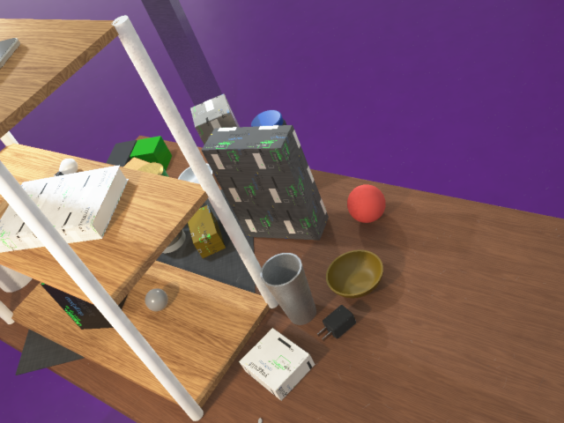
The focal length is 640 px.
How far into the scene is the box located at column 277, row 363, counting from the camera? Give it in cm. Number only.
94.9
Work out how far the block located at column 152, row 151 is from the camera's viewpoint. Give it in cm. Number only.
141.7
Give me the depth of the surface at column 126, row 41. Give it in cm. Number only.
73.2
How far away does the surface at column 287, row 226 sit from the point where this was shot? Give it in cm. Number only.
114.1
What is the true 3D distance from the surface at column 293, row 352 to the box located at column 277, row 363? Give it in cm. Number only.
2.9
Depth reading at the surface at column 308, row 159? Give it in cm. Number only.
252.1
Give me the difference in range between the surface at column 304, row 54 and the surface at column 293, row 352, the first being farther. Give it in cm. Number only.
216.3
